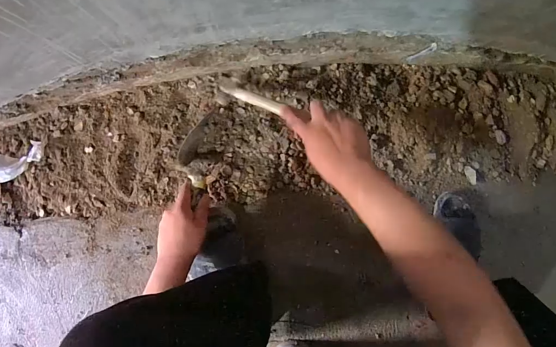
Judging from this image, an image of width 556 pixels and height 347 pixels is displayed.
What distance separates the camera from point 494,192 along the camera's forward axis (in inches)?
27.12

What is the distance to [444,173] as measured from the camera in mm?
691

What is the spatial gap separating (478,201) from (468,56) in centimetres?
32.5

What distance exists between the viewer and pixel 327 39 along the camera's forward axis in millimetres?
583

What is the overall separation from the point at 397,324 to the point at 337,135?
1.622 feet

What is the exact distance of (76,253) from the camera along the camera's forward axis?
64.9 cm

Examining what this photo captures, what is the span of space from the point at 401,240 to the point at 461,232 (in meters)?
0.371

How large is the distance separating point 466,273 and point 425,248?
0.061m

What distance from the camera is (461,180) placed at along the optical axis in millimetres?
696

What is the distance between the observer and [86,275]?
2.142 ft

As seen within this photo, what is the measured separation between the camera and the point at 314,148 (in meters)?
0.514

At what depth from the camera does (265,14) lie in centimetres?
43.5

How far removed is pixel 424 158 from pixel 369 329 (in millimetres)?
403

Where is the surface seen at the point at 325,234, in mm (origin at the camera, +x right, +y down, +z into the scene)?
(99, 125, 693)

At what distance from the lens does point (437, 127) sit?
2.249ft

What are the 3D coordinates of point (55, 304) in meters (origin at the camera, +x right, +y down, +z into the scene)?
(-0.538, 0.300, 0.644)

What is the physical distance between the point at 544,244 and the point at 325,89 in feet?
2.269

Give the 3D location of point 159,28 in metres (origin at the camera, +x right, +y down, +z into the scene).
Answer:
(-0.155, -0.206, 0.417)
